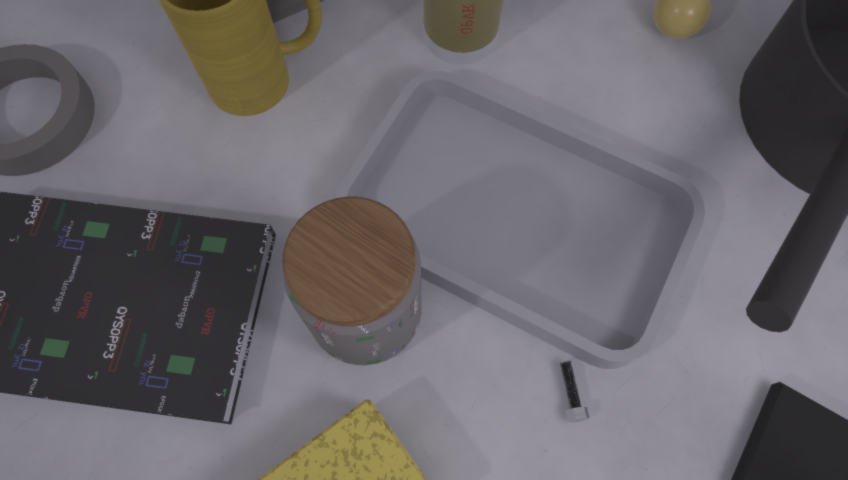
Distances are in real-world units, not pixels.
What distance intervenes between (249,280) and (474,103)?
215 mm

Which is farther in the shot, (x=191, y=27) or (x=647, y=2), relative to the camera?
(x=647, y=2)

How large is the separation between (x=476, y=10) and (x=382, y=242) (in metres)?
0.215

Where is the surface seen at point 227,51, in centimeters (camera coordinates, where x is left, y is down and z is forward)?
(13.2, -12.7, 43.4)

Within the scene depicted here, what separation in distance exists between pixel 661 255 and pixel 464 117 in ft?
0.587

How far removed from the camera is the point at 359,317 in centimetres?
33.3

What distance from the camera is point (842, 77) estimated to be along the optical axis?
1.688 ft

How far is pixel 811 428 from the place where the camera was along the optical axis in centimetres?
40.3

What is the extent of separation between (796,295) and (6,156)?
51.5 centimetres

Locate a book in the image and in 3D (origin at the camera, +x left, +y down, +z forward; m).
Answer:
(128, 305), at (0.196, 0.043, 0.427)

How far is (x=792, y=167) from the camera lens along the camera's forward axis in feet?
1.546

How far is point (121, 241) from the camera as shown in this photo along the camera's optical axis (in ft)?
1.458

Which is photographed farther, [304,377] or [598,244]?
[598,244]

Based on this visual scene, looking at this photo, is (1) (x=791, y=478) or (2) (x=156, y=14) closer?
(1) (x=791, y=478)

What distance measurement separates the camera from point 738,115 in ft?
1.659

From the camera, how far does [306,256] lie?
34.4 cm

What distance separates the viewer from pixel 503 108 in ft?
1.587

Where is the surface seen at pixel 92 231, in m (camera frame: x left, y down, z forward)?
(0.230, -0.006, 0.447)
